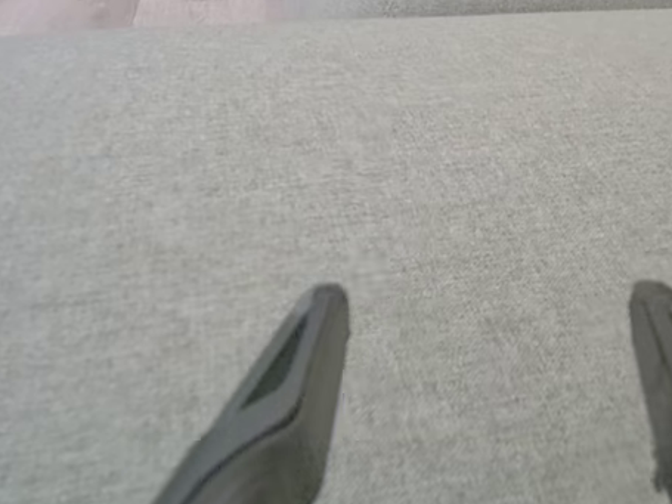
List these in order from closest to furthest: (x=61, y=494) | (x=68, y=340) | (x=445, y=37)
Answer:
(x=61, y=494) → (x=68, y=340) → (x=445, y=37)

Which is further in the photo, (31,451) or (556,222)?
(556,222)

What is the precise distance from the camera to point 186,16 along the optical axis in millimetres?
1361

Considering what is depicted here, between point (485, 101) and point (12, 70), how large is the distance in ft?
0.563

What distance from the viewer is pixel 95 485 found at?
0.134 metres

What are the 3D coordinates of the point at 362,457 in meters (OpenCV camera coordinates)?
(0.005, 0.037, 0.133)

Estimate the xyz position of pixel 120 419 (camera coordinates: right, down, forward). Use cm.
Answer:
(-3.9, 3.1, 14.4)

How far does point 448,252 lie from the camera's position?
0.175m

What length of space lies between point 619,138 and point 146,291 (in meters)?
0.142

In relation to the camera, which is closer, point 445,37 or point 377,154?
point 377,154

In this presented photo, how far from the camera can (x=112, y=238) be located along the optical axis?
7.43 inches

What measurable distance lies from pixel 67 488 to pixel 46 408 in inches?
0.77

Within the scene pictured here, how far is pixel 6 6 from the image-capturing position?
1.391 meters

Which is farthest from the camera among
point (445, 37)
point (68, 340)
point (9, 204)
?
point (445, 37)

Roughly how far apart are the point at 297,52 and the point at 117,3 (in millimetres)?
1249

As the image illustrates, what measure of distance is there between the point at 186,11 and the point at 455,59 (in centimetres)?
120.9

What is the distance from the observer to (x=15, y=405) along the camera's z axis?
0.149 metres

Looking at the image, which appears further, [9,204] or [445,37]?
[445,37]

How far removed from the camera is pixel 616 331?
0.491ft

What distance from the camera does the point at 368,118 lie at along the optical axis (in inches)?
9.11

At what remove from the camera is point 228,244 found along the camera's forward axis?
18.3cm

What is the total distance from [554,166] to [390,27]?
0.431ft

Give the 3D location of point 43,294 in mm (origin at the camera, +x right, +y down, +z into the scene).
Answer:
(-63, 9, 173)
